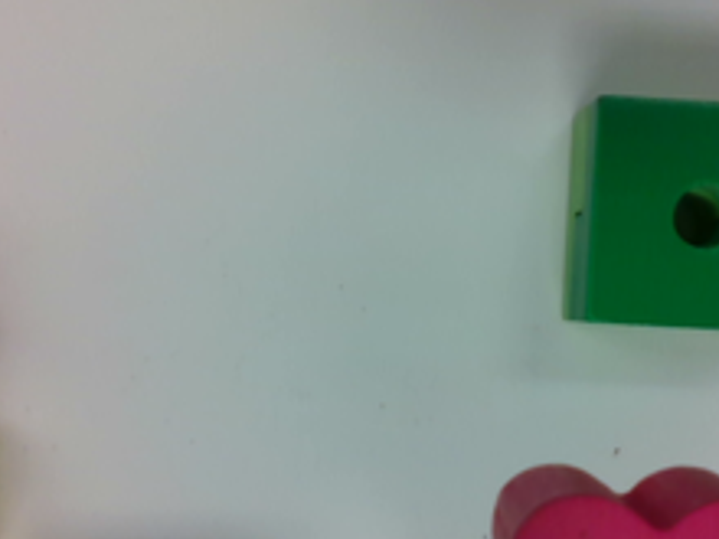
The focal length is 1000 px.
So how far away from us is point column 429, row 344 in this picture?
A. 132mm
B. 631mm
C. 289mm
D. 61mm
C

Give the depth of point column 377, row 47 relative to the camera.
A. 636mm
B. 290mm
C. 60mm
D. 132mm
B

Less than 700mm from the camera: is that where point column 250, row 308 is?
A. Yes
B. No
A

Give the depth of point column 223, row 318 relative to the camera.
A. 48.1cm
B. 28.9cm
B

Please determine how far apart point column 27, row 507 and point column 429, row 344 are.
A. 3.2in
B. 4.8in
B

